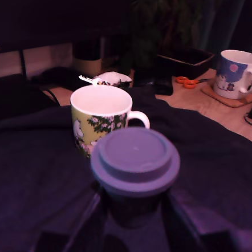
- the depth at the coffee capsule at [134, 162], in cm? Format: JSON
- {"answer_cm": 9.4}
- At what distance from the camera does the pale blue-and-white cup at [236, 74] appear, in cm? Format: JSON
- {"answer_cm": 51.2}
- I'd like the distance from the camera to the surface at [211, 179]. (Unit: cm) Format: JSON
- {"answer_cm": 33.7}
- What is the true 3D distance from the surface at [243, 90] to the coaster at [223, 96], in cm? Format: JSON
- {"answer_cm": 4.1}
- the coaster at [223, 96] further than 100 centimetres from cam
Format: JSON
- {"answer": false}
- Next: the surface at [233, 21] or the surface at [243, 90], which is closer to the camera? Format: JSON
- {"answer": "surface at [243, 90]"}
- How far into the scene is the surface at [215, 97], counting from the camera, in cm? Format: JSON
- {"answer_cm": 54.8}
